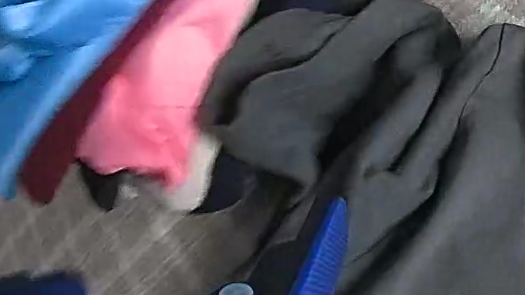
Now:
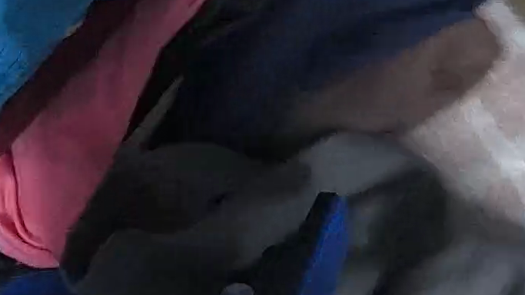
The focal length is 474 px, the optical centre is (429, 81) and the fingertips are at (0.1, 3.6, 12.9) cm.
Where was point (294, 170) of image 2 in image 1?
[367, 19]
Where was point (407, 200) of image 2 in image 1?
[442, 27]
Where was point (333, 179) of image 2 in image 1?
[390, 23]
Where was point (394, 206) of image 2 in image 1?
[436, 31]
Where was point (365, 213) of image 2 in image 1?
[415, 43]
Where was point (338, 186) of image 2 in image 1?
[399, 22]
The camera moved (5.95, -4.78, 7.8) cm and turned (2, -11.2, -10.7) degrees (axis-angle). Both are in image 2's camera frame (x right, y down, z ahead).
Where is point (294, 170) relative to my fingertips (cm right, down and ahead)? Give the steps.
In image 1: (367, 19)
Lens distortion: small
Corrected for the turn = (367, 19) rotated by (-2, 11.2, 10.7) degrees = (471, 34)
Shift in x = 471 - 294 = 177 px
Pixels from centre = 471 - 429 = 42 px
Depth = (focal length * move right - pixels from centre * move ahead) / shift = (474 * 5.95 - 42 * 7.8) / 177 = (2820.3 - 327.6) / 177 = 2492.7 / 177 = 14.1 cm
Right of the camera: about -4.2 cm
Down from the camera: about 2.8 cm
Offset = (right, down, depth) - fingertips = (-4.2, 2.8, 14.1) - (0.1, 3.6, 12.9) = (-4.3, -0.8, 1.2) cm
Would the fingertips close on that exact spot? maybe
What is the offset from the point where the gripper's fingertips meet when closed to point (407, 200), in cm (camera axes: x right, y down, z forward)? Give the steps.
In image 1: (442, 27)
Lens distortion: small
Corrected for the turn = (442, 27) rotated by (-2, 11.2, 10.7) degrees = (544, 55)
Shift in y = 55 - 200 = -145 px
Pixels from centre = 55 - 81 = -26 px
Depth = (focal length * move down - pixels from centre * move ahead) / shift = (474 * (-4.78) - (-26) * 7.8) / (-145) = (-2265.72 - (-202.8)) / (-145) = -2062.92 / (-145) = 14.2 cm
Right of the camera = (x - centre x) * depth / focal length = (407 - 429) * 14.2 / 474 = -0.7 cm
Down from the camera = (y - centre y) * depth / focal length = (200 - 81) * 14.2 / 474 = 3.6 cm
Offset = (right, down, depth) - fingertips = (-0.7, 3.6, 14.2) - (0.1, 3.6, 12.9) = (-0.8, 0.0, 1.3) cm
Would the fingertips close on that exact spot? maybe
